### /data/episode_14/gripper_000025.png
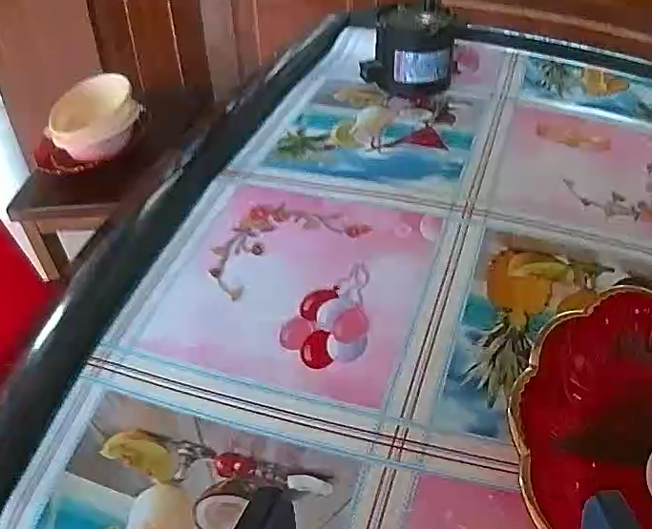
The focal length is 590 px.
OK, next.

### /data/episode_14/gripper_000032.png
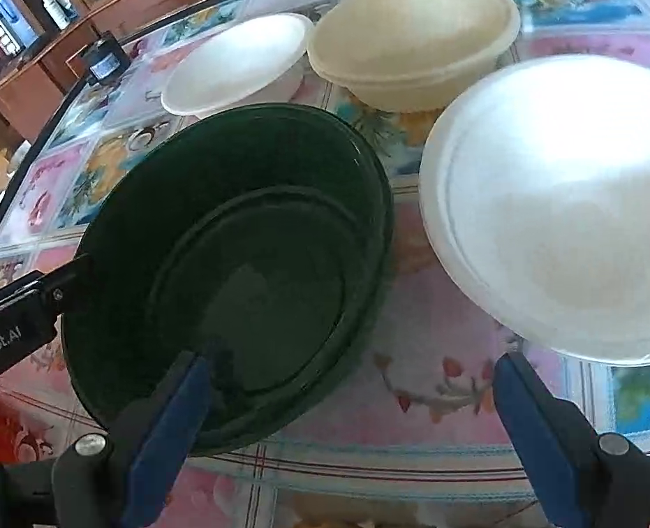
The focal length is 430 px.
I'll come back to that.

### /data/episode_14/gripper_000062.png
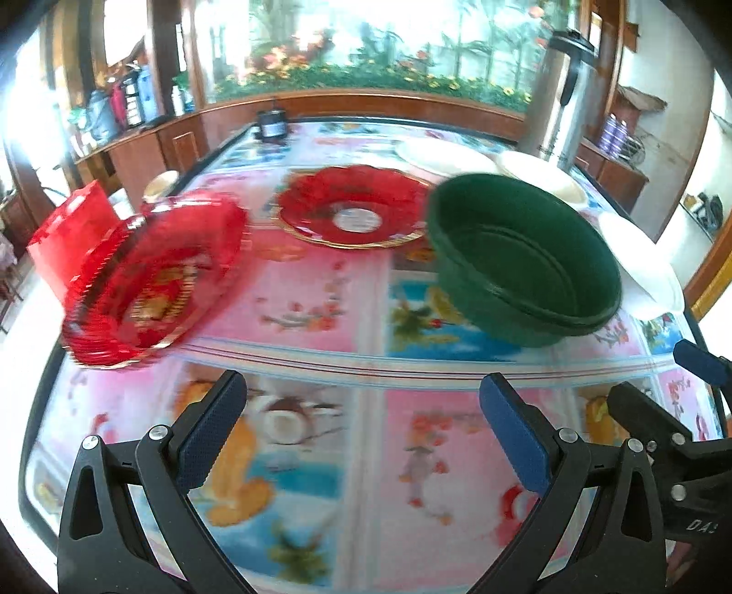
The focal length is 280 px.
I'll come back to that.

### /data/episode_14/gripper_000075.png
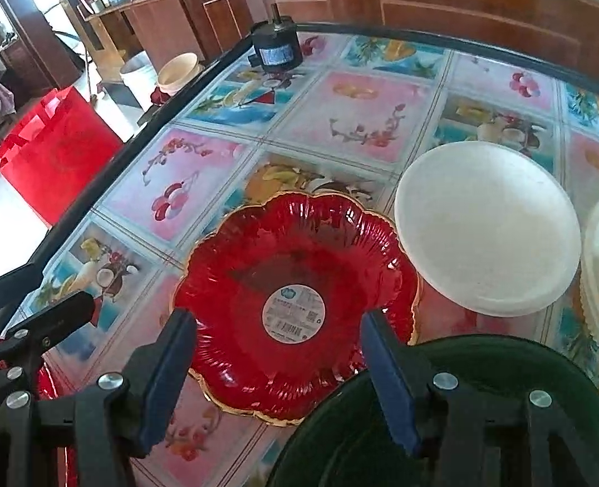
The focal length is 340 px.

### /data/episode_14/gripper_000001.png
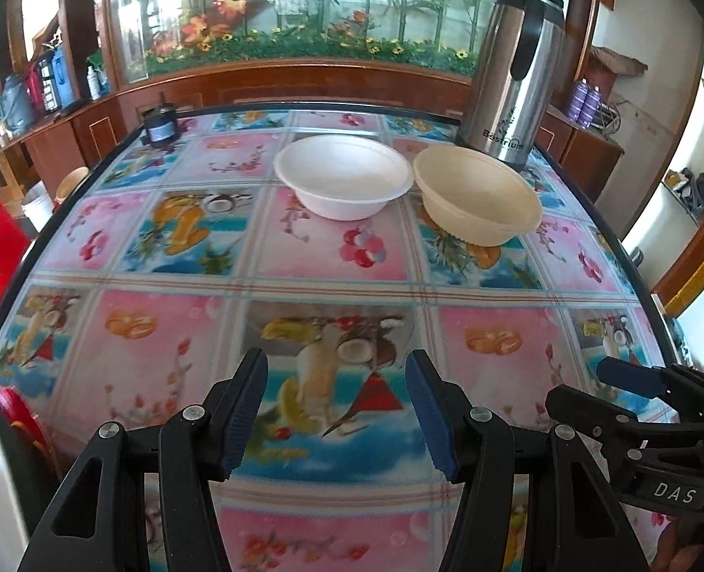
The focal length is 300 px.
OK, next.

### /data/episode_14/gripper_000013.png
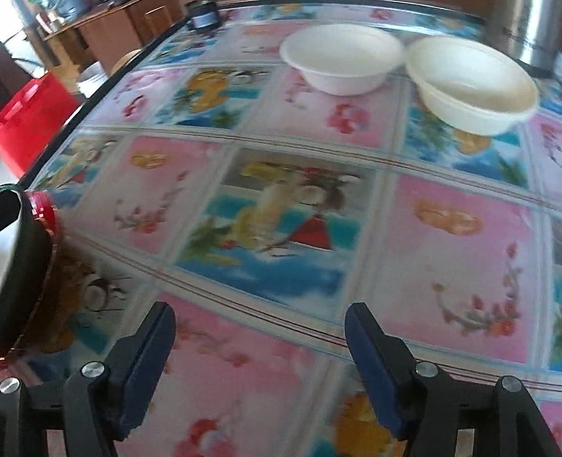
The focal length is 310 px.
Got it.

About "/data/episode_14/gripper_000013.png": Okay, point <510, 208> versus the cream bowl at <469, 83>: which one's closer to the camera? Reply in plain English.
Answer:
Point <510, 208> is in front.
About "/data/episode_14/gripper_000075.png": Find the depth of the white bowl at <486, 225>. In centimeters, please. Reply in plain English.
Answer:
Approximately 23.2 cm.
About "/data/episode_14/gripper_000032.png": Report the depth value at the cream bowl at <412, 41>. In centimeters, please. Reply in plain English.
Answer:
Somewhere near 29.7 cm.
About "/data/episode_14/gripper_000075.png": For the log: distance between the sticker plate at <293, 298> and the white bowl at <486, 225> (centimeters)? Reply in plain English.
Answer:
Roughly 15.3 cm in a straight line.
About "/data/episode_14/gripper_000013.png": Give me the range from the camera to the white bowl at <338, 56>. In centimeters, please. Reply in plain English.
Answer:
32.4 cm.
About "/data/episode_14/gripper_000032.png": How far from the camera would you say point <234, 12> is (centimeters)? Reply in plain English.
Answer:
The camera is 47.1 cm from point <234, 12>.
